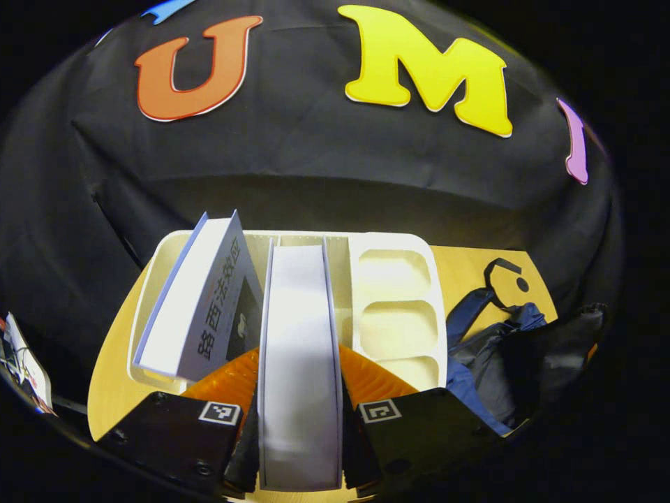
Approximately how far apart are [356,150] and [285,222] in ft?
0.732

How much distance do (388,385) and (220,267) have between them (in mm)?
142

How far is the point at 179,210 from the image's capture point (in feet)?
1.409

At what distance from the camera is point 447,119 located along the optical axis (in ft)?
0.976

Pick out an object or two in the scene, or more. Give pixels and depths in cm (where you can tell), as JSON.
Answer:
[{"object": "schoolbag", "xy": [504, 349]}, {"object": "white bookshelf", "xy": [400, 307], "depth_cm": 21.4}, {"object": "pale book", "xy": [297, 314], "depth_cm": 11.6}]

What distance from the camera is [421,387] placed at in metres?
0.169

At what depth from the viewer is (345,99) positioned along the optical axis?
29.2 cm

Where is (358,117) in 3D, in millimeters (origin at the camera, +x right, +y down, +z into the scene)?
(50, -260, 315)

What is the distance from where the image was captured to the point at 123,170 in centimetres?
31.3

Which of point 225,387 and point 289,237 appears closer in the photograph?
point 225,387

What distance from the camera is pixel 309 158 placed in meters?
0.360

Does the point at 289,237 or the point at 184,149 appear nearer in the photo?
the point at 289,237

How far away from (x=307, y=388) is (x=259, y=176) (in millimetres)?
396

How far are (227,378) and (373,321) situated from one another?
0.153 metres

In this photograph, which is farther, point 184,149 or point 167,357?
point 184,149

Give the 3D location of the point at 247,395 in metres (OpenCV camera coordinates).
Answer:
(-0.036, 0.073, 0.072)

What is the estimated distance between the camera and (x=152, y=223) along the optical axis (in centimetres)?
45.7

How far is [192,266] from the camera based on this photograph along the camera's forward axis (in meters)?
0.133
